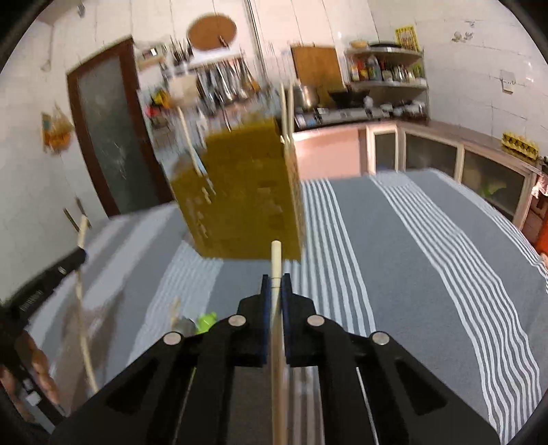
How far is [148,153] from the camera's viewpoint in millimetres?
1335

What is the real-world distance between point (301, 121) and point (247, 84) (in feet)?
1.875

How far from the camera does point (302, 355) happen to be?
0.063 m

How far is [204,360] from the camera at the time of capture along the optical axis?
2.15 inches

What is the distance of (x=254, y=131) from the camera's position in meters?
0.262

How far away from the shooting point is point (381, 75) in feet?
4.418

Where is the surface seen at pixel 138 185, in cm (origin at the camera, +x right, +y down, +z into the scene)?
(-109.2, -32.0, 142.3)

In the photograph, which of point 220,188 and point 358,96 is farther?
point 358,96

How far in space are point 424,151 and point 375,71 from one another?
2.940 ft

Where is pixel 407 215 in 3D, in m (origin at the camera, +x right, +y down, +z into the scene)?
(0.212, -0.015, 0.288)

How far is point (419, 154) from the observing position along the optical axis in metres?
1.195

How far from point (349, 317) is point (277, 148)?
0.221 metres

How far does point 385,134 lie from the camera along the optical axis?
1.251 metres

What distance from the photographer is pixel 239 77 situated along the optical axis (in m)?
1.241

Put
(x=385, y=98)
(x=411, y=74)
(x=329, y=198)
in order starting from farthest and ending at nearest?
1. (x=385, y=98)
2. (x=411, y=74)
3. (x=329, y=198)

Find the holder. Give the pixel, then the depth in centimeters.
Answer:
[239, 198], 23.5 centimeters

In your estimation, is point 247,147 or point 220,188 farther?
point 247,147

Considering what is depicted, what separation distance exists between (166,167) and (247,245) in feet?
4.873
